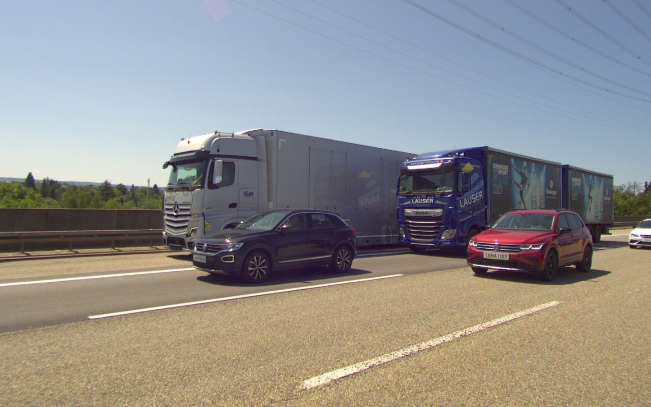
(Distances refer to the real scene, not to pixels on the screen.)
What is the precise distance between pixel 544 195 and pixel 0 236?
2101 cm

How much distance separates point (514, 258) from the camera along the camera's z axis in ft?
33.9

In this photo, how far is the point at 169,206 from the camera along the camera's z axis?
14.3 metres

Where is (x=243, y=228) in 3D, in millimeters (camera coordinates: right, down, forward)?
(-1875, 543, 10122)

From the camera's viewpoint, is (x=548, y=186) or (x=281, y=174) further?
(x=548, y=186)

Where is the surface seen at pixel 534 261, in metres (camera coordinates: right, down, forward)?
(4.57, 1.23, 10.21)

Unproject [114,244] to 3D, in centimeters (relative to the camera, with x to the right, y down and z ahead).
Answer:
(-752, 141, 1539)

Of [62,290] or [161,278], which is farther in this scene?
[161,278]

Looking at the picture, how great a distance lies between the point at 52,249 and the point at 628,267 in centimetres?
1739

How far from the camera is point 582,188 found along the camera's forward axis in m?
24.2

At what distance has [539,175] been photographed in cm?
2043

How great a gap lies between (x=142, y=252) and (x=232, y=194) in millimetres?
3873

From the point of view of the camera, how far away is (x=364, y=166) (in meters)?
17.7

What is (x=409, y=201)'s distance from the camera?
55.0ft

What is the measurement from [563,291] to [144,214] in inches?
531

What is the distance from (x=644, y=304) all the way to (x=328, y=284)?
544 centimetres

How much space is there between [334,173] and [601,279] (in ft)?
28.7

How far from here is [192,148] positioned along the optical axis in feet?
44.7

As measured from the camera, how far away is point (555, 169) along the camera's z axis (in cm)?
2171

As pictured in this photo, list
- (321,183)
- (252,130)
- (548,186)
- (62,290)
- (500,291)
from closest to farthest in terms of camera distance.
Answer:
1. (62,290)
2. (500,291)
3. (252,130)
4. (321,183)
5. (548,186)

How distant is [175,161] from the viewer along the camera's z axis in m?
14.4

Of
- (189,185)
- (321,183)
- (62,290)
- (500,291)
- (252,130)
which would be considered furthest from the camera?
(321,183)

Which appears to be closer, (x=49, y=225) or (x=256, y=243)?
(x=256, y=243)
